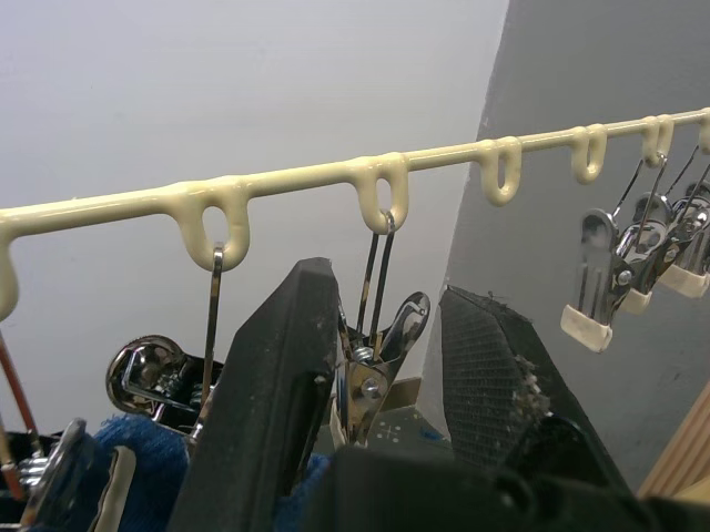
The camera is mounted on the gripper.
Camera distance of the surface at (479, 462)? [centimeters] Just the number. 7.3
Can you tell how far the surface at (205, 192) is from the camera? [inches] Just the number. 4.1
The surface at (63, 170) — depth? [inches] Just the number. 23.2
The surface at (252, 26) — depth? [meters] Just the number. 0.612
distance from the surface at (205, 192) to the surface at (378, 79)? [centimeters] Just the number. 68.6
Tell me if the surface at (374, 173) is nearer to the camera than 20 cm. yes
